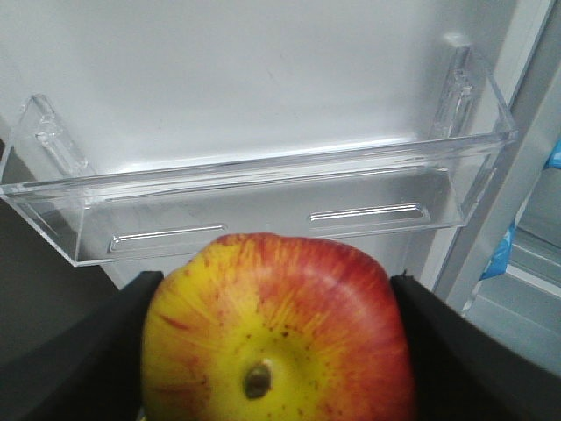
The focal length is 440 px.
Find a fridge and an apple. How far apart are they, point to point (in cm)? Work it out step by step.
Fridge: pixel (390, 129), depth ≈ 34.0 cm
Apple: pixel (273, 326), depth ≈ 8.6 cm
Gap in the image plane ≈ 11.7 cm
Depth gap = 34.0 - 8.6 = 25.4 cm
Total distance = √(gap in the image plane² + depth gap²) = √(11.7² + 25.4²) = 28.0 cm
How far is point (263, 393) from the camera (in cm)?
8.0
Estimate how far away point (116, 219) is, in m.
0.32
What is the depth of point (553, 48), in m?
0.28
